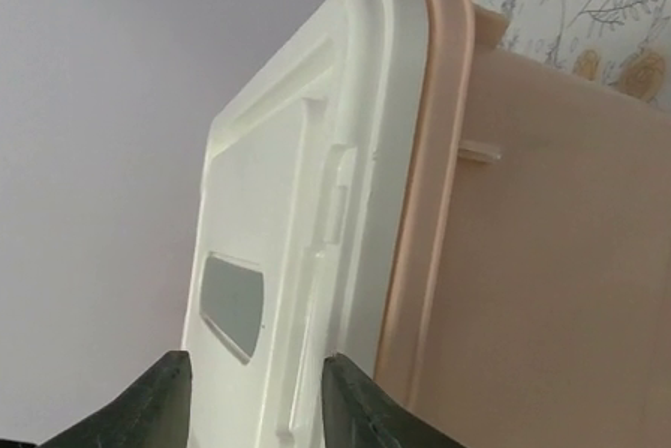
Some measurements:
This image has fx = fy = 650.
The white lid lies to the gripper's right.
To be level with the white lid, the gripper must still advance 7.5 centimetres.
